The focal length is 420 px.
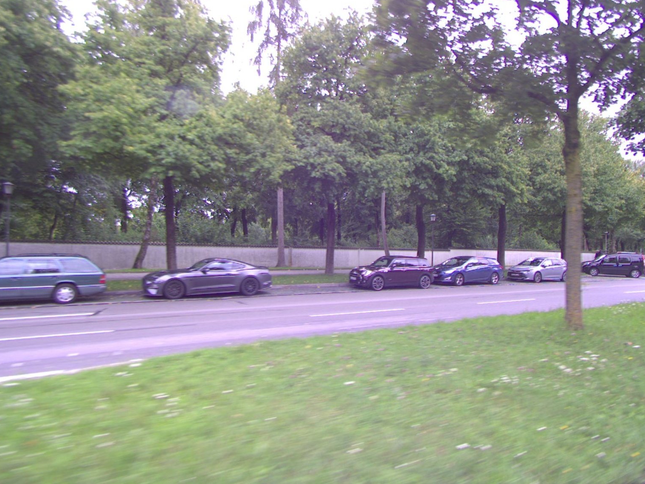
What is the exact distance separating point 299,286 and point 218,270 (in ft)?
13.0

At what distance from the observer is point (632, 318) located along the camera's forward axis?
7.25 meters

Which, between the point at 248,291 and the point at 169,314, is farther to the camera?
the point at 248,291

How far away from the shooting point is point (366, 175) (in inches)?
729

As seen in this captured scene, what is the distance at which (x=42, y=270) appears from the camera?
12.8m

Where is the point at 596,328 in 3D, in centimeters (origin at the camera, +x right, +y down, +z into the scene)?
(400, 121, 600)

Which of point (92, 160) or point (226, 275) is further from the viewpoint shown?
point (92, 160)

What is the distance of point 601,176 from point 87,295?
32347 millimetres

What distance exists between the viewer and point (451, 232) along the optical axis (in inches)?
1743

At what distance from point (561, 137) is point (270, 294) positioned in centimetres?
1091

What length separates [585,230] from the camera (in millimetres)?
59032

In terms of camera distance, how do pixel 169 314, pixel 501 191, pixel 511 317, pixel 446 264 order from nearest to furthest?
pixel 511 317
pixel 169 314
pixel 446 264
pixel 501 191

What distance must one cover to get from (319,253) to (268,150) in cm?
1989

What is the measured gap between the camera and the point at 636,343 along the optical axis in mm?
5277

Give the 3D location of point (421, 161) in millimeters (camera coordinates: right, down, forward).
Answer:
(5026, -3938, 21249)

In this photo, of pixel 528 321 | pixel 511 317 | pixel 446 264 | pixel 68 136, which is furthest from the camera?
pixel 446 264

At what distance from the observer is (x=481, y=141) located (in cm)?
632

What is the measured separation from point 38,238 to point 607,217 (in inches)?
1643

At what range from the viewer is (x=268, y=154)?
14876 mm

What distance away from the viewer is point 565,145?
20.8 ft

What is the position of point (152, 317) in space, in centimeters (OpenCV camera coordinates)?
(-385, 164, 957)

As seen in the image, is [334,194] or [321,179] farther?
[334,194]

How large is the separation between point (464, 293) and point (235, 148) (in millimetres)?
9578
